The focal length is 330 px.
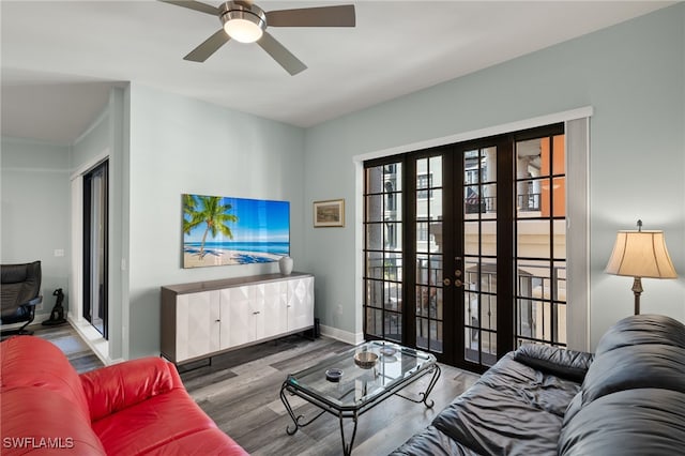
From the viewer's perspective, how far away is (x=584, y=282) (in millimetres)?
2602

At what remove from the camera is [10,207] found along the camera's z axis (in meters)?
5.03

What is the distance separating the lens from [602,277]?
8.32 ft

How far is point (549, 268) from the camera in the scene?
2.87m

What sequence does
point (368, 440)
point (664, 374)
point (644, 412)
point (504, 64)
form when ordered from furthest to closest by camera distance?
point (504, 64), point (368, 440), point (664, 374), point (644, 412)

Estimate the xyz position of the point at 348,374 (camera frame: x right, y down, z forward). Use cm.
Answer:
(4, 104, 237)

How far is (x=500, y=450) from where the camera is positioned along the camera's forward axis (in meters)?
1.44

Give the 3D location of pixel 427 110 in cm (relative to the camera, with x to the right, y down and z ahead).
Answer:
(91, -126, 357)

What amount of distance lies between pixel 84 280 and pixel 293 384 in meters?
4.61

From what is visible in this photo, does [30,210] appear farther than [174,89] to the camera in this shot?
Yes

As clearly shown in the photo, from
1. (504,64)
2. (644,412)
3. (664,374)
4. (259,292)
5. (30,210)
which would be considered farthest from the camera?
(30,210)

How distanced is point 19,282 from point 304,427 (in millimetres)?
4749

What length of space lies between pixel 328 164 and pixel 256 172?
975 mm

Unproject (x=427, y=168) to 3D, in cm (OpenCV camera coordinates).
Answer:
(94, -66, 371)

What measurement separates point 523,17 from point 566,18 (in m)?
0.32

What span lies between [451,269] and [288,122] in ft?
9.65

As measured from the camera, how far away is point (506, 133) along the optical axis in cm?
308

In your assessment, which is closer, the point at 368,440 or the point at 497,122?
the point at 368,440

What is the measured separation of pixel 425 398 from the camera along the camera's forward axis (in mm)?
2631

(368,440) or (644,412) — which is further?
(368,440)

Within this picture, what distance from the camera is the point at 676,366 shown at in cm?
127

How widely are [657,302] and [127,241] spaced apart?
4.46m

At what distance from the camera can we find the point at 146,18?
2.35 meters
